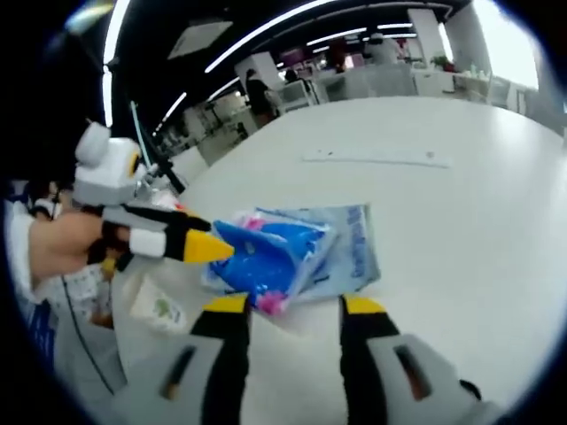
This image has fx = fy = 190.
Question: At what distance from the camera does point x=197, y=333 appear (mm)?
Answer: About 63 mm.

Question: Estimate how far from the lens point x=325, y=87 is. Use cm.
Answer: About 132 cm.

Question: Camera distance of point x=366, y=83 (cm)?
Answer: About 90 cm.

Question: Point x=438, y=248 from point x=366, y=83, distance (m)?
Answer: About 1.21 m.

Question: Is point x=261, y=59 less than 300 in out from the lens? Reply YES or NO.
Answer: YES.

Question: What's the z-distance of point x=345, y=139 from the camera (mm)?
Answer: About 395 mm.

